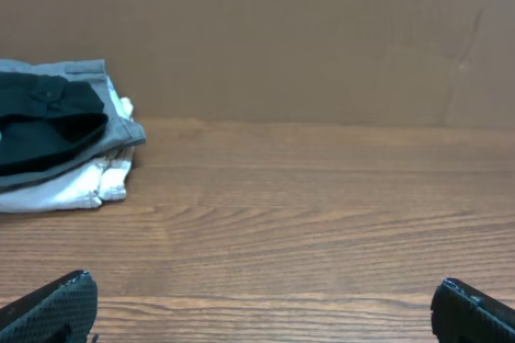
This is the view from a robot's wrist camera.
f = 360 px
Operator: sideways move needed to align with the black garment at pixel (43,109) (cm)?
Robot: I'd say 24 centimeters to the left.
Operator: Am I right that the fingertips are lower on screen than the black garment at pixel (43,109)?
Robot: Yes.
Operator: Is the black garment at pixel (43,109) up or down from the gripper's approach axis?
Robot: Move down.
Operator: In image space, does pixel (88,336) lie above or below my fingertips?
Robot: In the picture, pixel (88,336) is below the fingertips.
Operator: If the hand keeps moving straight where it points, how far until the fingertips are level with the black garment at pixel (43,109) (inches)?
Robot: About 11 inches, forward only.
